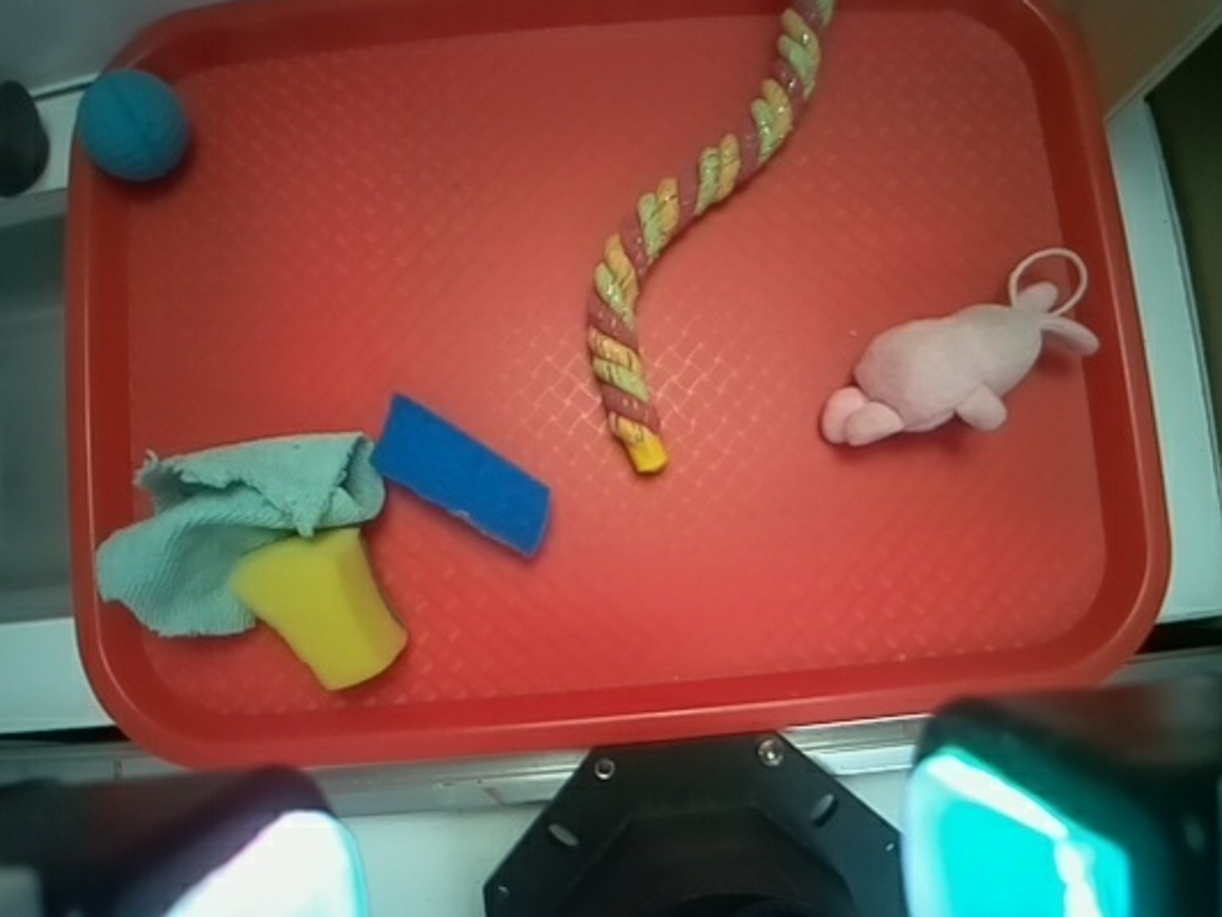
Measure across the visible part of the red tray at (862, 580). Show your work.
True span ≈ 44.5 cm
Opposite edges: (69, 392), (1135, 321)
Span in the image = √((1135 − 69)² + (392 − 321)²) = 1068 px
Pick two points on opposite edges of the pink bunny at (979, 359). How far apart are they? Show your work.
True span ≈ 11.2 cm
Opposite edges: (828, 440), (1064, 315)
Span in the image = √((1064 − 828)² + (440 − 315)²) = 267 px
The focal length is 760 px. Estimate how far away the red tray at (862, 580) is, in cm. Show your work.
Depth = focal length × true span / span in the image = 760 × 44.5 / 1068 = 31.7 cm
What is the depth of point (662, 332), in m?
0.32
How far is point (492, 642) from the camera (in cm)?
30.9
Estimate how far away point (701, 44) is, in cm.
32.6
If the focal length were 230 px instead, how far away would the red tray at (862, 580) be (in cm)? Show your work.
Depth = focal length × true span / span in the image = 230 × 44.5 / 1068 = 9.6 cm
